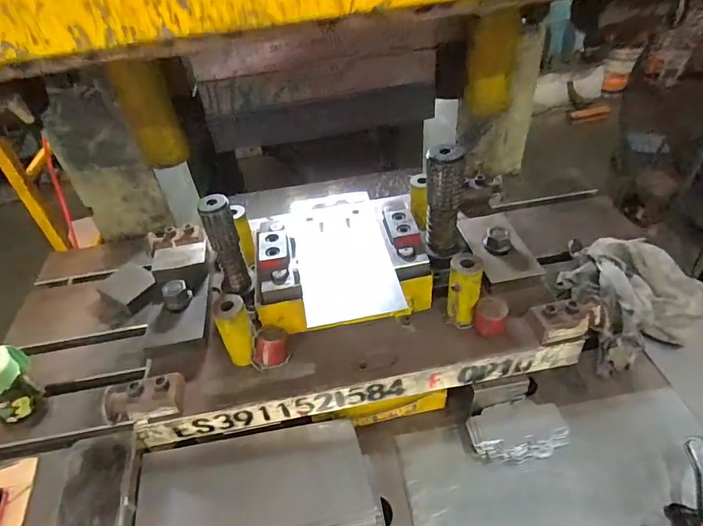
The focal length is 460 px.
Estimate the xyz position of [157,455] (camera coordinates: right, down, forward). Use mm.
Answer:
(-236, 234, 554)

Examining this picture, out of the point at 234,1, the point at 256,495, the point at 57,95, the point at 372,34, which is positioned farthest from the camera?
the point at 57,95

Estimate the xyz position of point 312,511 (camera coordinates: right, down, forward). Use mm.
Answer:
(-47, 302, 554)

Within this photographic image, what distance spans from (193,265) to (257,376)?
0.22 metres

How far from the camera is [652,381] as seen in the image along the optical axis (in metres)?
0.69

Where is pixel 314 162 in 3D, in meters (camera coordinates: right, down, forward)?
(-0.186, -0.502, 2.267)

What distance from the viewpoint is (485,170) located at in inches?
43.63

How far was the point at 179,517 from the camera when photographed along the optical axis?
0.52 meters

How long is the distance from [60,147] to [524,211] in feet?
3.23

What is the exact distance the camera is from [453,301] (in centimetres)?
60.0

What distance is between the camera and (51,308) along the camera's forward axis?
944mm

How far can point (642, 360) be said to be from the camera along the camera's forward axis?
710 millimetres

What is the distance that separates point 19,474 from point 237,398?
1.195 ft

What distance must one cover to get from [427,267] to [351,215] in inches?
5.95

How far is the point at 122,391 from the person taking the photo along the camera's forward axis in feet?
1.84

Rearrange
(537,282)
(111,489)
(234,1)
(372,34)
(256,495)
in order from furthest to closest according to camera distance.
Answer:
(537,282) > (256,495) > (111,489) > (372,34) > (234,1)

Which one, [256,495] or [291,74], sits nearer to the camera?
[291,74]

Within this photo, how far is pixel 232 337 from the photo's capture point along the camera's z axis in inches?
22.18

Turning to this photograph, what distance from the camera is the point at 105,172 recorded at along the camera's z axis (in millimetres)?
976

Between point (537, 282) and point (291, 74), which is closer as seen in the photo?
point (291, 74)

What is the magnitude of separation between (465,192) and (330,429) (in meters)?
0.45

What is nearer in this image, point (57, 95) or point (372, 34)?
point (372, 34)
